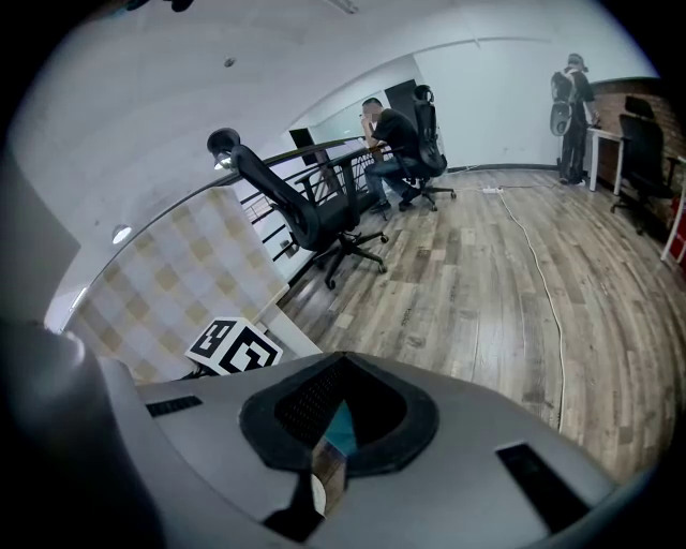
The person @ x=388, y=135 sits 1247 mm from the camera.
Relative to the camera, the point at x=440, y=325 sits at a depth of 654 mm.
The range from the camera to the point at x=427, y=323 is 688 mm.
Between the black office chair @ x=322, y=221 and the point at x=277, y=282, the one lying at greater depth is the black office chair @ x=322, y=221.
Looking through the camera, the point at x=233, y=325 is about 159 mm away.
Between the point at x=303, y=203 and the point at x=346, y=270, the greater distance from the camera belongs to the point at x=346, y=270.
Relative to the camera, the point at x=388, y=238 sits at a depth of 1354 mm.
